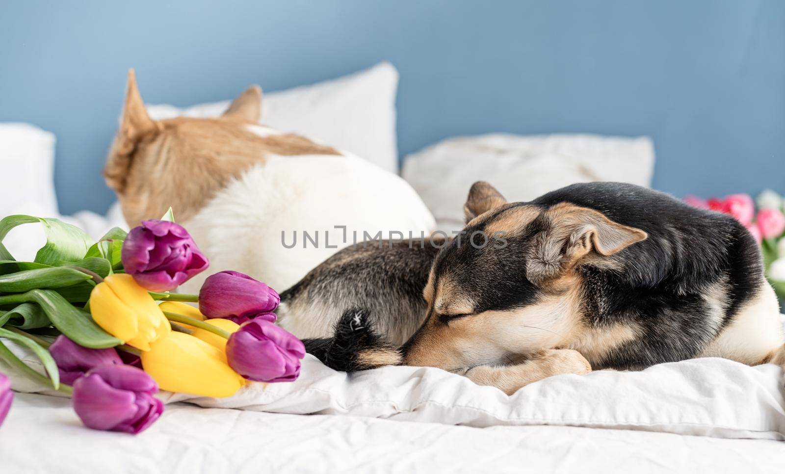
- delta depth the surface at x=723, y=69 vs the surface at x=626, y=346? Use a full sentence.
- From the viewpoint, the surface at x=723, y=69 is farther than the surface at x=626, y=346 by approximately 0.89 metres.
- Could you estimate how far the white pillow located at x=329, y=114 is from the camera? Use a full sentence.
- The white pillow located at x=329, y=114 has a depth from the camera of 1.40 metres.
- How long would a straight line from the surface at x=148, y=328 to the white pillow located at x=329, y=114 be? Use a full sentence.
- In the real scene, the surface at x=148, y=328 and the white pillow located at x=329, y=114 are separated by 0.86 metres, point to point.
- ok so the surface at x=19, y=150 and the surface at x=148, y=328, which one is further away from the camera in this shot
Use a full sentence.
- In this photo, of the surface at x=19, y=150 and the surface at x=148, y=328, the more distant one is the surface at x=19, y=150.
- Please determine how far apart the surface at x=626, y=346 and the surface at x=19, y=150 are. Use a full sentence.
- A straight line from the surface at x=626, y=346 to the surface at x=19, y=150 would be 0.97 metres long.
